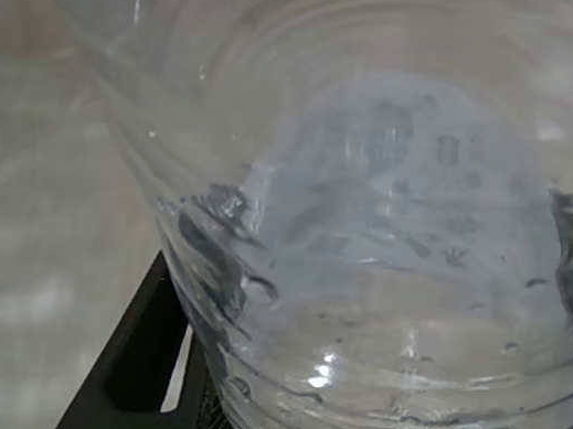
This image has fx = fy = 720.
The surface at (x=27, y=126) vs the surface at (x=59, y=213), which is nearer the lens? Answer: The closer one is the surface at (x=59, y=213).
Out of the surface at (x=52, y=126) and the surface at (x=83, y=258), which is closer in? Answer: The surface at (x=83, y=258), by the look of it.
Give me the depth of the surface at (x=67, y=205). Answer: 39.4 cm or so.
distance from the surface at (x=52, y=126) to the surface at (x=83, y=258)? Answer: Roughly 16.9 cm in a straight line.
